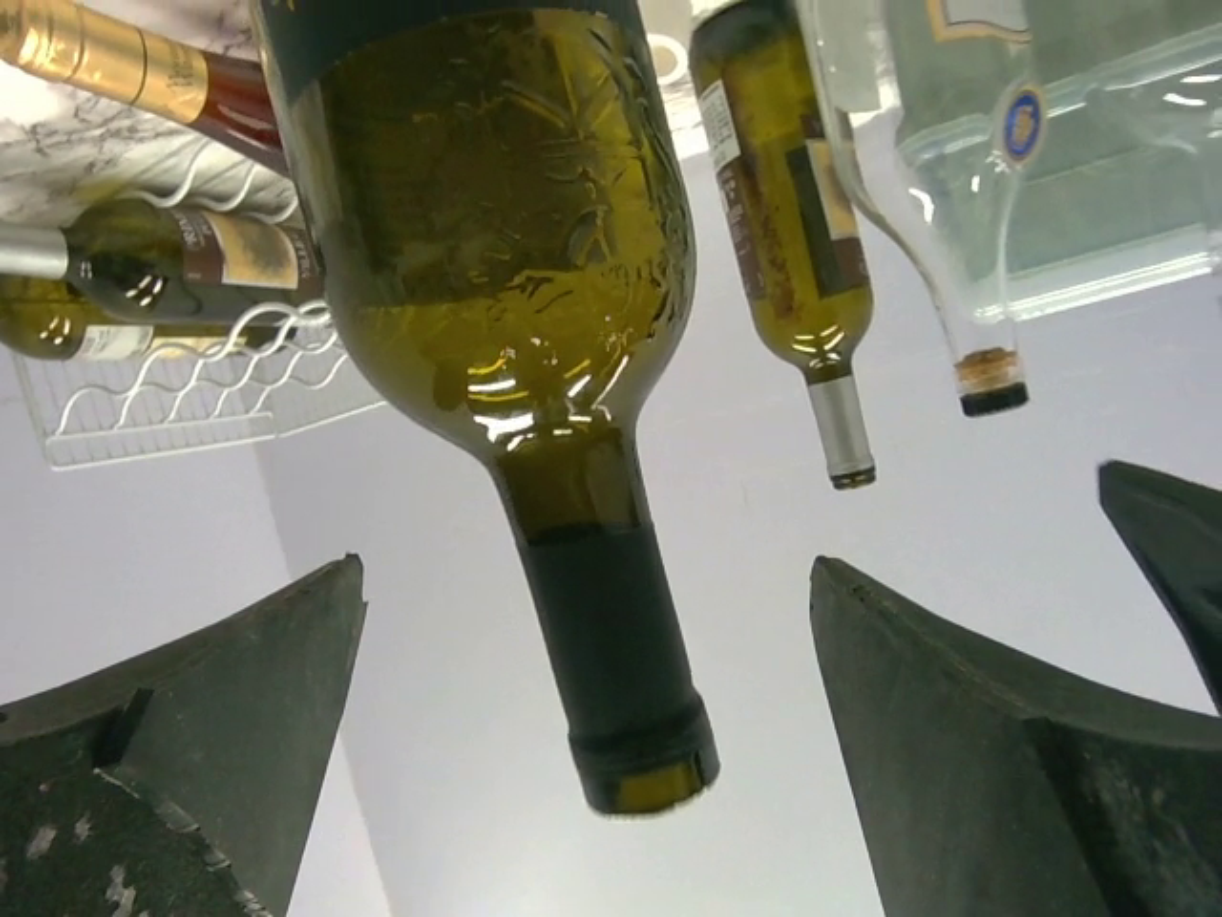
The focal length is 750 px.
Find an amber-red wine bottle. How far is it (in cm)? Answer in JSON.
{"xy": [65, 42], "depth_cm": 25.6}
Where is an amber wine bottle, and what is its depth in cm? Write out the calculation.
Position in the image: (791, 218)
Endpoints: (739, 259), (856, 229)
Size in pixels = sqrt((856 - 739)**2 + (259 - 229)**2) = 121 px
Real size ~ 7.0 cm
Depth = focal length * real size / size in pixels = 750 * 7.0 / 121 = 43.4 cm
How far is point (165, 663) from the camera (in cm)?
8.9
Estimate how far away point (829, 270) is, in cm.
43.8
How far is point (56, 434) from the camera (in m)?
0.52
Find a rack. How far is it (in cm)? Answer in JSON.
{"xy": [134, 396], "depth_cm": 57.2}
